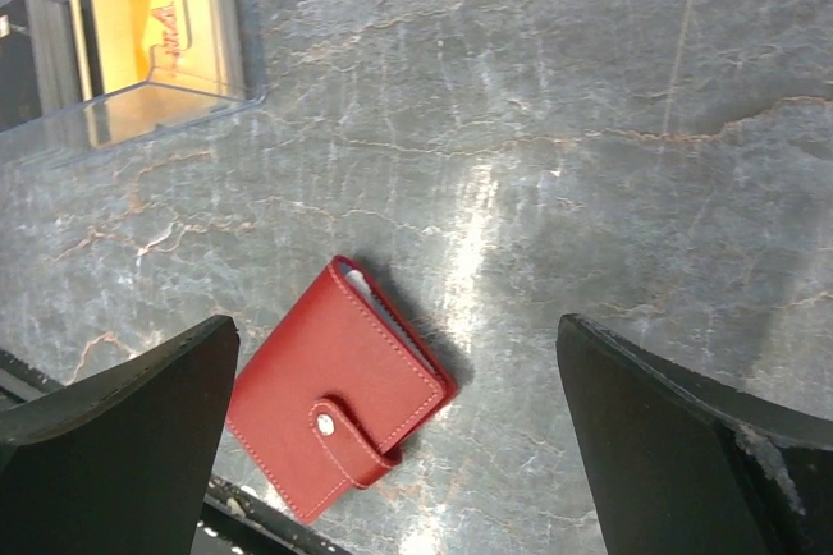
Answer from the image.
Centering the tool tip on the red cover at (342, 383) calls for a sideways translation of 2.4cm left.
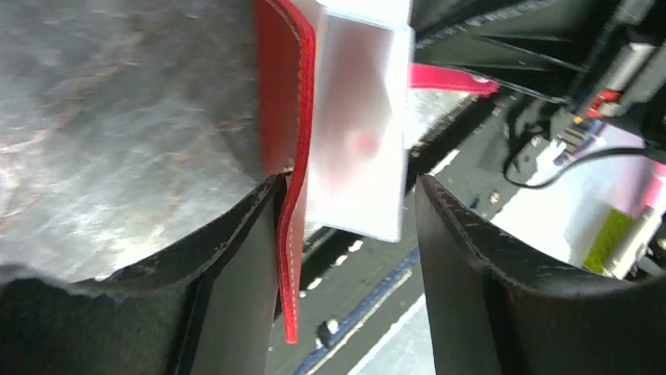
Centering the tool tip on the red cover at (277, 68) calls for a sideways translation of 2.7cm left.
